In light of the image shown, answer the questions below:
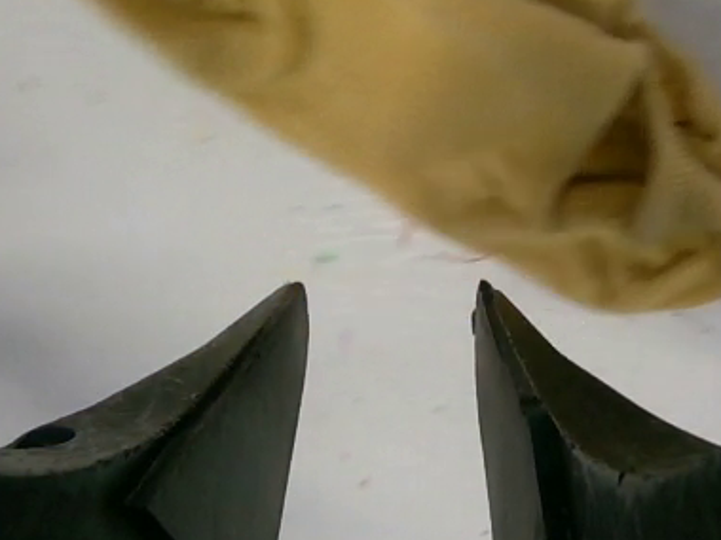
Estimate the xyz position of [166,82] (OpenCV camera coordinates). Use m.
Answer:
(-0.052, -0.050, 0.199)

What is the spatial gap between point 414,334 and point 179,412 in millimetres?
137

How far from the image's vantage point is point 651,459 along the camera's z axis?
0.228 feet

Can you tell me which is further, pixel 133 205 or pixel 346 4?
pixel 133 205

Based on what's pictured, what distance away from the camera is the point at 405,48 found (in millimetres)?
148

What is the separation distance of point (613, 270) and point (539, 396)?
0.08m

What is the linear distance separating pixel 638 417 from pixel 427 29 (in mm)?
86

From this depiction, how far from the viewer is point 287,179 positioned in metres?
0.20

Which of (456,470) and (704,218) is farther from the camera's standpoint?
(456,470)

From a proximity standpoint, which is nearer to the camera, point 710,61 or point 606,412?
point 606,412

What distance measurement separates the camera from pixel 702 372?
185 mm

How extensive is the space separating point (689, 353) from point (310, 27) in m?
0.12

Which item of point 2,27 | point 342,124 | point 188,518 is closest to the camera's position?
point 188,518

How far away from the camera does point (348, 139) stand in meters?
0.17

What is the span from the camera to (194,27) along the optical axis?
0.17 meters

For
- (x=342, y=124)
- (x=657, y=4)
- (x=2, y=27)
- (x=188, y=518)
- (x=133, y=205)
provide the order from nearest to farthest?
(x=188, y=518) → (x=657, y=4) → (x=342, y=124) → (x=2, y=27) → (x=133, y=205)

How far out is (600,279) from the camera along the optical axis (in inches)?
6.49

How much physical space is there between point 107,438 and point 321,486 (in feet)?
0.75

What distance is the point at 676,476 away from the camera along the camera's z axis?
1.59 inches

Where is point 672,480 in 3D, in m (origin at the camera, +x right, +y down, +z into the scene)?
(0.017, 0.012, 0.041)

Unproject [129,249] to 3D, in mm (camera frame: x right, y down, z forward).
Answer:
(-76, -7, 252)

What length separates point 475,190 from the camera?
16.2 centimetres

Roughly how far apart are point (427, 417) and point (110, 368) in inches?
5.39
